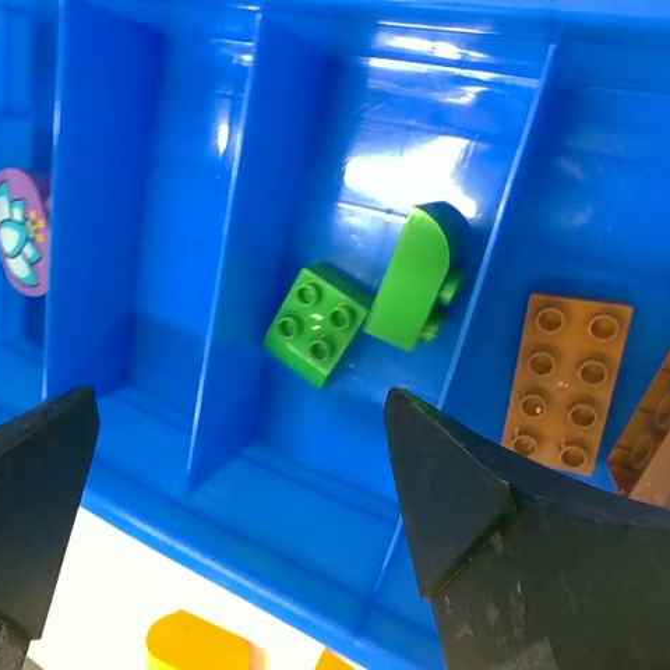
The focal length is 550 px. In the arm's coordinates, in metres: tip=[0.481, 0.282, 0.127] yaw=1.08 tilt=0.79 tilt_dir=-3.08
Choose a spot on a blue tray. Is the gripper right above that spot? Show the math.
Blue tray: pixel (355, 124)
Going straight down, the gripper lands at: (341, 341)
Offset right in the image ≈ -0.003 m
Offset up in the image ≈ 0.084 m
Image right, in the arm's axes = (cos(yaw), sin(yaw)) = (cos(1.08), sin(1.08)) = (0.471, 0.882)
Image up, in the arm's axes = (-sin(yaw), cos(yaw)) = (-0.882, 0.471)
Move = offset right × image right + offset up × image up = -0.003 × (0.471, 0.882) + 0.084 × (-0.882, 0.471) = (-0.076, 0.037) m
New position = tip + move = (0.481, 0.282) + (-0.076, 0.037) = (0.405, 0.319) m
Length of the move = √((-0.076)² + 0.037²) = 0.085 m
Lined up (within 0.02 m)? 0.085 ≥ 0.02, so no
